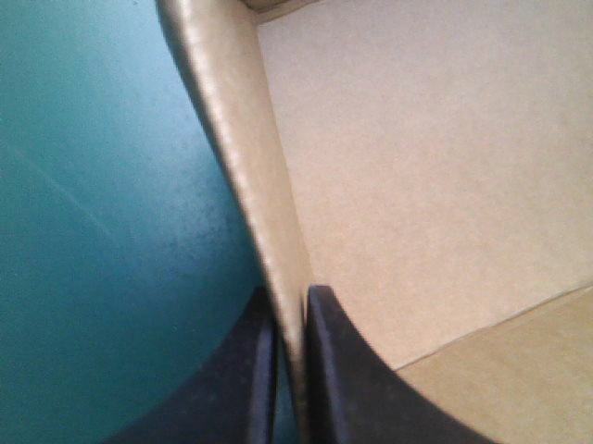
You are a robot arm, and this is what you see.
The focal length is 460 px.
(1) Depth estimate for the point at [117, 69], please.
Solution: 24 centimeters
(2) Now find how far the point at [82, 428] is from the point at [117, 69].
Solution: 18 centimeters
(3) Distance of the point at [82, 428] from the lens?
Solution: 23 centimeters
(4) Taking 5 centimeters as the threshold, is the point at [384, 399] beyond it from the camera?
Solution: yes
